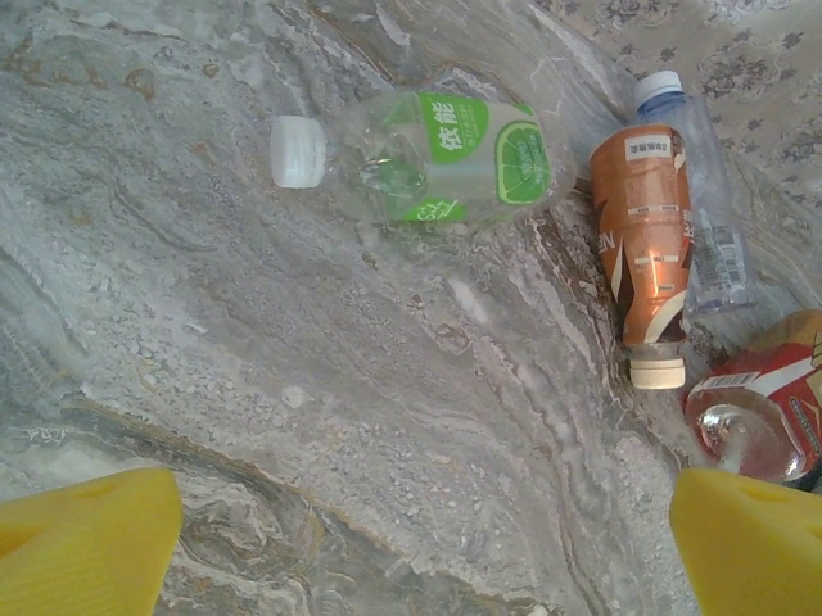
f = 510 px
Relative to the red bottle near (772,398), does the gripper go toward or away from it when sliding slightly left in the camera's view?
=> away from
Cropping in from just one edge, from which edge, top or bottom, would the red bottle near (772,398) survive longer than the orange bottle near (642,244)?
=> top
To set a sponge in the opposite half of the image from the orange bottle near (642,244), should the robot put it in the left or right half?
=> left
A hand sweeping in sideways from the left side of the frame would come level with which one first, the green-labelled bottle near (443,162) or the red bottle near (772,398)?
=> the green-labelled bottle
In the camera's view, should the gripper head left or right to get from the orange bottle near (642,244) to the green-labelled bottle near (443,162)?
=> left
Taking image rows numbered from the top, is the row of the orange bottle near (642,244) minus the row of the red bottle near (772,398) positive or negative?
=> negative
